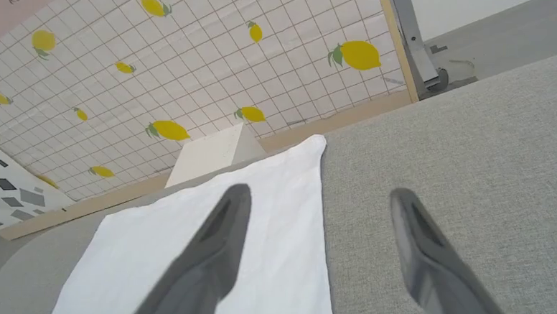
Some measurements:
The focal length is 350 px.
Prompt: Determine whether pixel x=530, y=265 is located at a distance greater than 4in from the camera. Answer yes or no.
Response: yes

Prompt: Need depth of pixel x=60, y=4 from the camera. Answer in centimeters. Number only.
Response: 84.9

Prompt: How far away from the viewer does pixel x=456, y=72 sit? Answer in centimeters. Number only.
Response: 91.1

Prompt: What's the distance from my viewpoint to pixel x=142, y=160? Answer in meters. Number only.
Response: 1.187

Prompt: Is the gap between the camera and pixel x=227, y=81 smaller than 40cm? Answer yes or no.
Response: no

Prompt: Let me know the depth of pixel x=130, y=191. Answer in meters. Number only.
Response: 1.303

